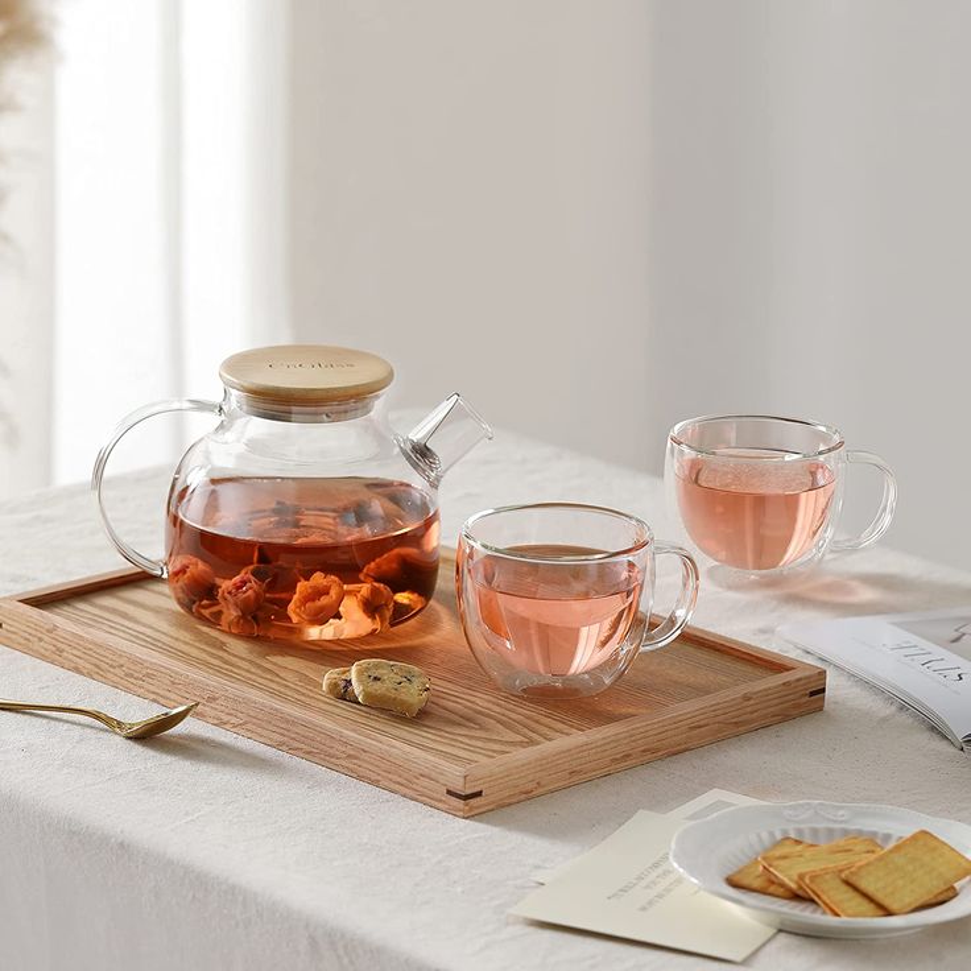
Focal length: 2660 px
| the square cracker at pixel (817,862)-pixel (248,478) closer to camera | the square cracker at pixel (817,862) |
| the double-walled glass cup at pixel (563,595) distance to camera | 1.30 m |
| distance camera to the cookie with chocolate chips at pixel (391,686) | 1.32 m |
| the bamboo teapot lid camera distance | 1.42 m |
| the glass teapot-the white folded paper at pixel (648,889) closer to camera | the white folded paper |
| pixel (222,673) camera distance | 1.37 m |
